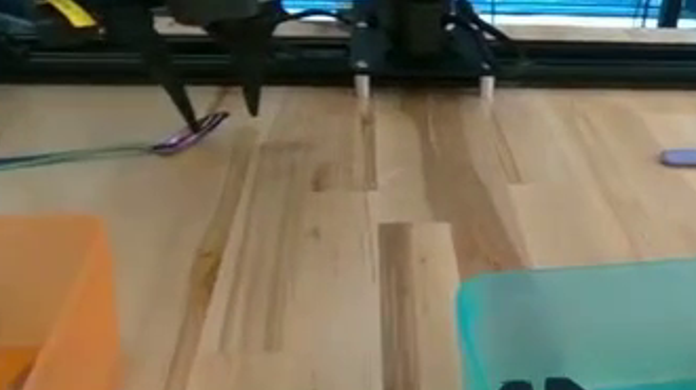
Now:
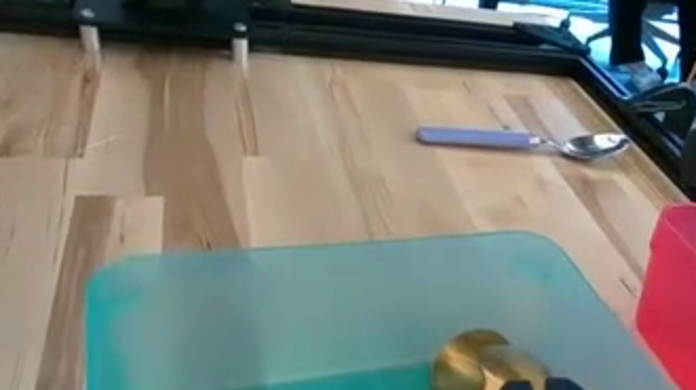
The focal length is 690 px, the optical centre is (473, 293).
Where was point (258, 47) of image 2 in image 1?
[502, 83]
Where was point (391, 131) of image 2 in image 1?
[636, 155]
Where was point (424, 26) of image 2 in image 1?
[649, 51]
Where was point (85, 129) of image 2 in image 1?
[373, 165]
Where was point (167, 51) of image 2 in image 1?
[423, 92]
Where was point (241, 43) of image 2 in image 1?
[488, 80]
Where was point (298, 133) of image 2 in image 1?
[551, 161]
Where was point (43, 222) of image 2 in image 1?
[358, 247]
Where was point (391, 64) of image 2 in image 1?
[621, 90]
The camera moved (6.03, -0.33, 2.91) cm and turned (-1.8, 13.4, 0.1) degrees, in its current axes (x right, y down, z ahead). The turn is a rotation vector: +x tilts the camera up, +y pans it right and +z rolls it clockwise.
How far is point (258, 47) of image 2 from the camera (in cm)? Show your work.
Match in image 1: (502, 83)
Lens distortion: small
With the camera's turn undone = (502, 83) rotated by (1.8, -13.4, -0.1) degrees = (338, 55)
Shift in x = 338 - 258 = 80 px
Pixels from centre = 338 - 473 = -135 px
Depth = (focal length * move right - pixels from centre * move ahead) / shift = (690 * 6.03 - (-135) * 2.91) / 80 = (4160.7 - (-392.85)) / 80 = 4553.55 / 80 = 56.9 cm
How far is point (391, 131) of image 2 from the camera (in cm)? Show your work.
Match in image 1: (636, 155)
Lens distortion: small
With the camera's turn undone = (636, 155) rotated by (1.8, -13.4, -0.1) degrees = (472, 136)
Shift in x = 472 - 391 = 81 px
Pixels from centre = 472 - 473 = -1 px
Depth = (focal length * move right - pixels from centre * move ahead) / shift = (690 * 6.03 - (-1) * 2.91) / 81 = (4160.7 - (-2.91)) / 81 = 4163.61 / 81 = 51.4 cm
